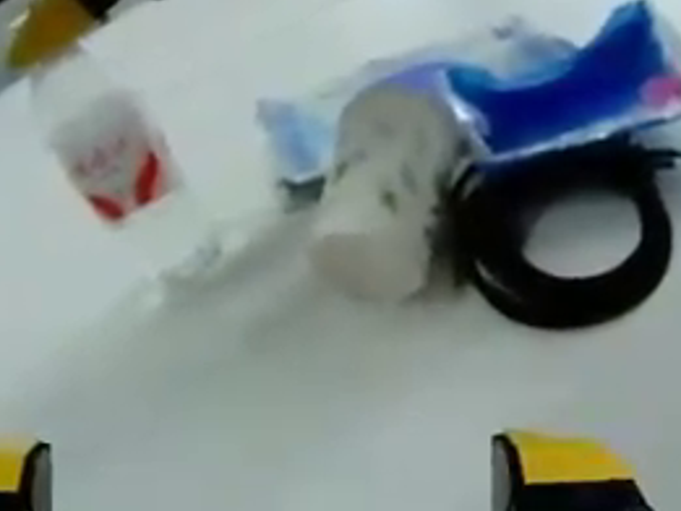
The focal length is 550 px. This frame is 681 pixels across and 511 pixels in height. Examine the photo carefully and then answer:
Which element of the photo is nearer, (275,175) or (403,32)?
(275,175)

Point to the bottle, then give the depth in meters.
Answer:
[105, 147], 0.245 meters

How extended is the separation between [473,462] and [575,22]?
36.1 cm

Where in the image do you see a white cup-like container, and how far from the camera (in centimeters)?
[387,189], 23.4 centimeters

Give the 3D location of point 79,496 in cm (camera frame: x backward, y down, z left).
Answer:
(-22.9, 12.0, 12.1)

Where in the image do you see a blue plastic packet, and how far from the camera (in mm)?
(551, 76), 267 mm

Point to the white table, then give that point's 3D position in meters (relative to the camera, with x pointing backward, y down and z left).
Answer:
[251, 454], at (-0.225, 0.086, 0.036)

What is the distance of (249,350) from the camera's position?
0.884 feet

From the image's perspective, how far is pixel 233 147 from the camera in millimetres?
421

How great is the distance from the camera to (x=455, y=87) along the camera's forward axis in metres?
0.282

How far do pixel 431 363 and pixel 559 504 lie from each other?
5.78 inches

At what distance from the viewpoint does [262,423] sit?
0.236m

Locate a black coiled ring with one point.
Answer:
(570,241)

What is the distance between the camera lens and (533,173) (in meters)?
0.276

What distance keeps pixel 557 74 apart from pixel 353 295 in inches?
6.18

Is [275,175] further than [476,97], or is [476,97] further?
[275,175]

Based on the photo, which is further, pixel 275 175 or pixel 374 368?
pixel 275 175

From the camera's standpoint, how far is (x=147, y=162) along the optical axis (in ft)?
0.852

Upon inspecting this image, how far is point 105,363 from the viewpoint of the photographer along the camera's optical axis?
0.958ft

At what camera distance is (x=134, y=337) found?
301 mm

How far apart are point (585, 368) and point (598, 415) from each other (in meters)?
0.022

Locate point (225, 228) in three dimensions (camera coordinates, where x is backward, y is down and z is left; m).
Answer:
(-0.348, -0.017, 0.073)
